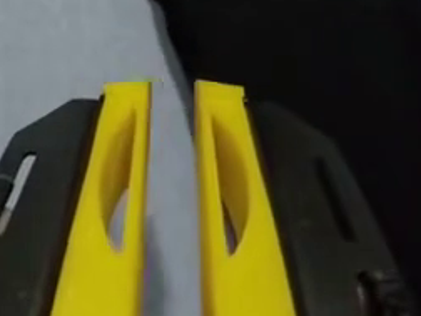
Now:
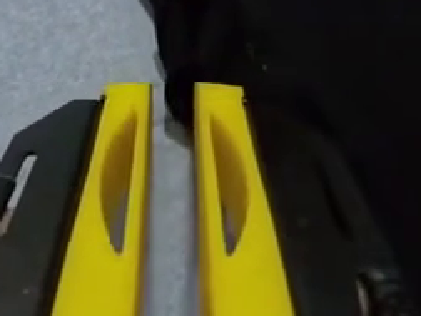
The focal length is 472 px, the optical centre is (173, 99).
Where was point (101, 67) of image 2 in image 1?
out of view
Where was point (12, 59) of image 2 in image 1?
out of view
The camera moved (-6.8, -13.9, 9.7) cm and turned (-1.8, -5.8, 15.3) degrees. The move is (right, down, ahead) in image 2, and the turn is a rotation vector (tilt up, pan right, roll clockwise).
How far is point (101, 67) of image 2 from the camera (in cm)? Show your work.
Same point in image 1: out of view, so can't triangulate
Depth: about 25.2 cm
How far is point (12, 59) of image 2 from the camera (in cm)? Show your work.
Same point in image 1: out of view, so can't triangulate
Depth: about 24.6 cm
